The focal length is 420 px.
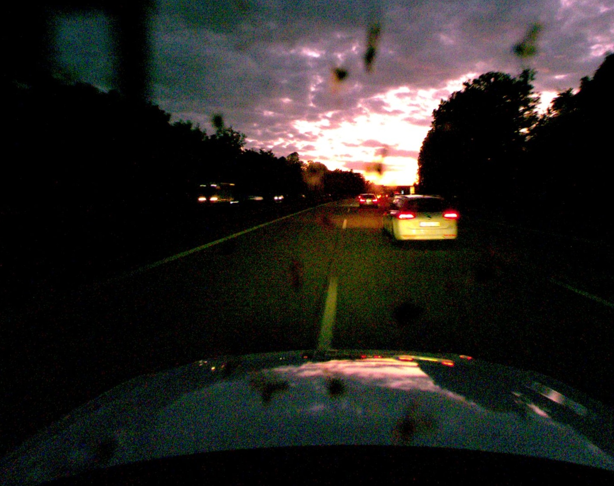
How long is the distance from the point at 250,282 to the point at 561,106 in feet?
258

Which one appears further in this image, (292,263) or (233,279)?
(292,263)

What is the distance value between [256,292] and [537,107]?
276 feet

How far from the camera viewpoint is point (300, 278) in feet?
24.9

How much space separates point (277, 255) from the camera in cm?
1054

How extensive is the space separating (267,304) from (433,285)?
107 inches

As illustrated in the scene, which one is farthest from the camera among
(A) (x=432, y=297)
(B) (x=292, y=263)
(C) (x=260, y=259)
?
(C) (x=260, y=259)

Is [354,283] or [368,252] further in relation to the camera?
[368,252]

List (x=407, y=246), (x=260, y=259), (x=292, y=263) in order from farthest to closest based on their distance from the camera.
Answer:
1. (x=407, y=246)
2. (x=260, y=259)
3. (x=292, y=263)

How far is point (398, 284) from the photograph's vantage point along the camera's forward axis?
6915 millimetres

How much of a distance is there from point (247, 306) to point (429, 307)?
2421mm

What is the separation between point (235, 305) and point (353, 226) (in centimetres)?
1381

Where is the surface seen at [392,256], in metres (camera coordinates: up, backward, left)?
(-0.31, -9.85, -2.01)

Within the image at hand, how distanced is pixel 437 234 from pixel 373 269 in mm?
2507

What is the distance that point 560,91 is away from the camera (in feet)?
224

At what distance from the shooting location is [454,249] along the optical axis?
35.2 feet

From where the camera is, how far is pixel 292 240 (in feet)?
45.2

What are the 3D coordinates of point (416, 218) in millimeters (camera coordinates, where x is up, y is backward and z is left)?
(573, -10001, -2638)

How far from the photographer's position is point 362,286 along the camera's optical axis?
677cm

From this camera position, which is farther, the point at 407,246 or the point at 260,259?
the point at 407,246

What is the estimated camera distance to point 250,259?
9961 mm

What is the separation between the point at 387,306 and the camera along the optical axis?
559cm

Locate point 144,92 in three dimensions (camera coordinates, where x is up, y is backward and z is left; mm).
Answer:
(4412, -12365, 4844)
